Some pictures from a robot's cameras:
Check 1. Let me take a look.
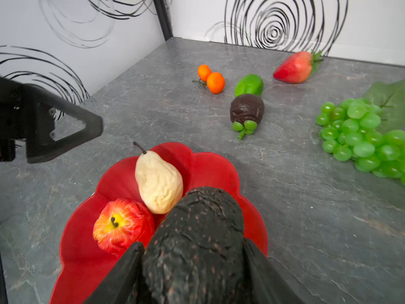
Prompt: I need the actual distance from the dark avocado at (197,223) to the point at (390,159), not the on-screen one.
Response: 0.260 m

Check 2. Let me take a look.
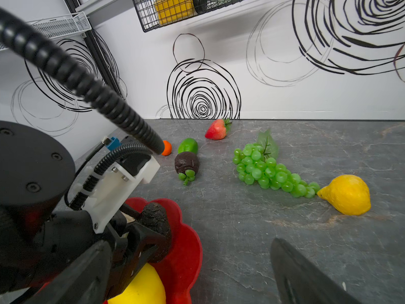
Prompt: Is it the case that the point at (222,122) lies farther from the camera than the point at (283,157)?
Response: yes

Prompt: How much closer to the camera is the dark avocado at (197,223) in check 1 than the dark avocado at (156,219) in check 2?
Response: 0.165 m

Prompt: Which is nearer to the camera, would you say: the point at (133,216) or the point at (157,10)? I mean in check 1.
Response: the point at (133,216)

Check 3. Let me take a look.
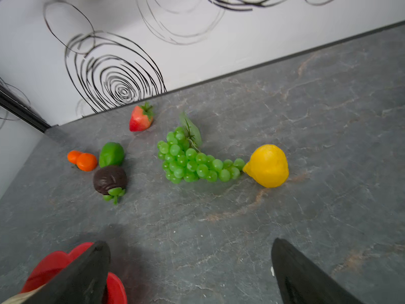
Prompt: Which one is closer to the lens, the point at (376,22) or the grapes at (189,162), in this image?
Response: the grapes at (189,162)

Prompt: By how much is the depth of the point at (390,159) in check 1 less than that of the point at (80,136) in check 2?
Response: 0.465 m

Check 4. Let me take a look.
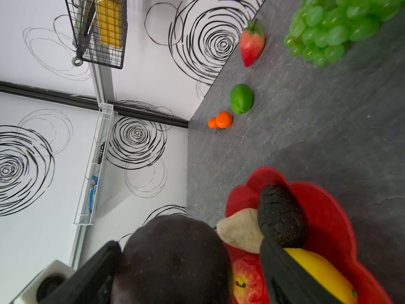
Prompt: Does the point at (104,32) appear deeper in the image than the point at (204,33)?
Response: no

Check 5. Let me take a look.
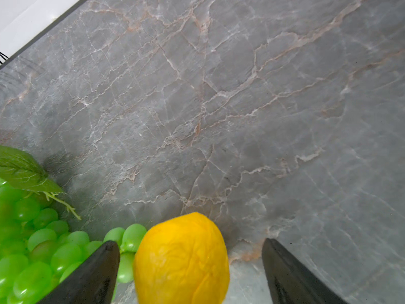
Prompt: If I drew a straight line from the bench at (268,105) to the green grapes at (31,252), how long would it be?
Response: 0.193 m

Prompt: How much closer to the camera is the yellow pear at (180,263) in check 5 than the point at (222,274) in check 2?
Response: 0.176 m

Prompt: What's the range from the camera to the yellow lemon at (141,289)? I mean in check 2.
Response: 0.202 m

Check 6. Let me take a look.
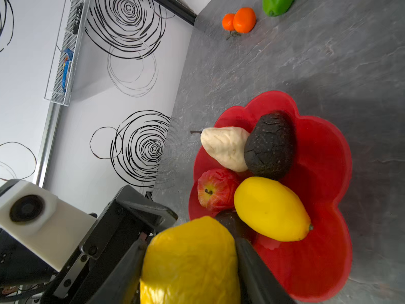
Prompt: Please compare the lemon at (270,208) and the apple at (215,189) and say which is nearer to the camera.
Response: the lemon

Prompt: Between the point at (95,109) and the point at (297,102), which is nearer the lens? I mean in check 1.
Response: the point at (297,102)

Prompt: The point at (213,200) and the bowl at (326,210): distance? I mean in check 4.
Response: 0.340 m

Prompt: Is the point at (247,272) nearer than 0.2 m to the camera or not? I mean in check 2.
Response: no

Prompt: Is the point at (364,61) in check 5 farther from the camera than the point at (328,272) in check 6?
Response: no

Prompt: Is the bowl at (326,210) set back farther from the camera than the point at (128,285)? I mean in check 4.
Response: yes

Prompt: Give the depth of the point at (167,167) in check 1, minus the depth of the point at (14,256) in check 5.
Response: 0.119 m

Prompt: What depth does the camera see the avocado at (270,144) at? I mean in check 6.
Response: 0.204 m

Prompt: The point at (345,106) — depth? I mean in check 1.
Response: 0.273 m

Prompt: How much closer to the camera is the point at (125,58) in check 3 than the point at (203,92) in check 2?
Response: 0.176 m

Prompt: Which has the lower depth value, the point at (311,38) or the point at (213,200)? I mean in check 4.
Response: the point at (311,38)

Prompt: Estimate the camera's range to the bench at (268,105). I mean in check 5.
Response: 0.122 m

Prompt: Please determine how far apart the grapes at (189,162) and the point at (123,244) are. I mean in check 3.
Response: 0.181 m

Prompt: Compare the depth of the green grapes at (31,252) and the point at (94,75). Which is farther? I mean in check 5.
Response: the point at (94,75)

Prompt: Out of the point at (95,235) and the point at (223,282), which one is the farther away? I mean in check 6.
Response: the point at (95,235)

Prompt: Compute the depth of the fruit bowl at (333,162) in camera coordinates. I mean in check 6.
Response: 0.165 m

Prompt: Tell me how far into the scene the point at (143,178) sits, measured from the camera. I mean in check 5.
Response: 0.141 m

